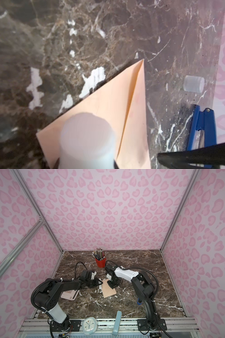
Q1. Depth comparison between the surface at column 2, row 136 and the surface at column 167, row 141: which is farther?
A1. the surface at column 167, row 141

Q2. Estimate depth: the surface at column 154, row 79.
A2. about 193 millimeters

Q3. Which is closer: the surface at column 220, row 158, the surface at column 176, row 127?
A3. the surface at column 220, row 158

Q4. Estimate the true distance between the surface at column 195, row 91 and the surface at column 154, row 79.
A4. about 134 millimeters

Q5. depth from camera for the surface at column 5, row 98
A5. about 63 millimeters

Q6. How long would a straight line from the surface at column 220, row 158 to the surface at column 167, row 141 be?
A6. about 113 millimeters

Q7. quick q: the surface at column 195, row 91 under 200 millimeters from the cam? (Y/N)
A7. N

